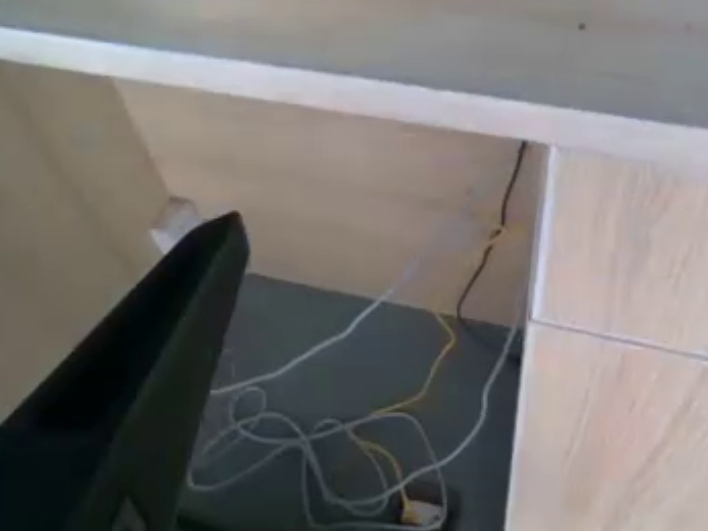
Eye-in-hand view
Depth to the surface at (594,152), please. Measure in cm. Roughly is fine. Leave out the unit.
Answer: 26
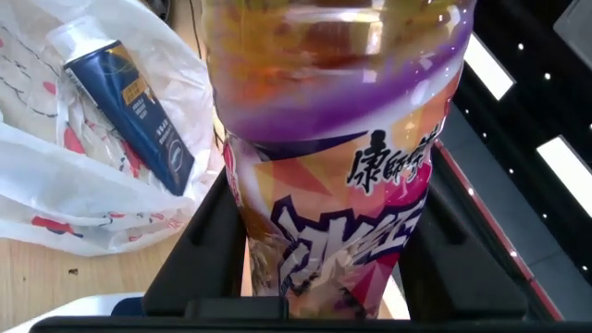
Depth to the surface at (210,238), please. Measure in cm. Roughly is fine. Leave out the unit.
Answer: 8
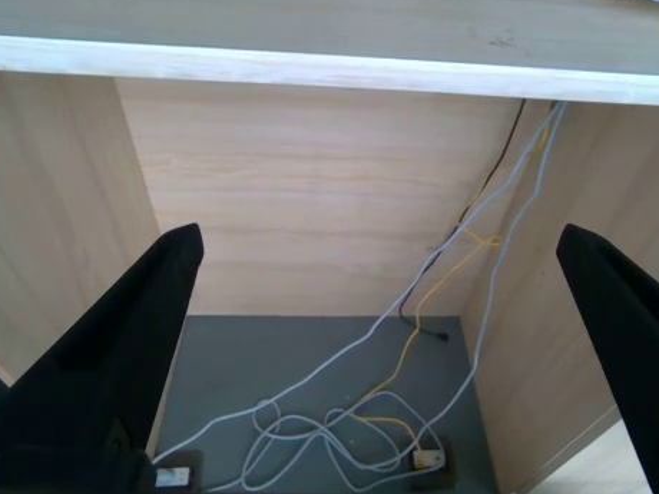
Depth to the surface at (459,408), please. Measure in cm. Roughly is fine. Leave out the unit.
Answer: 115
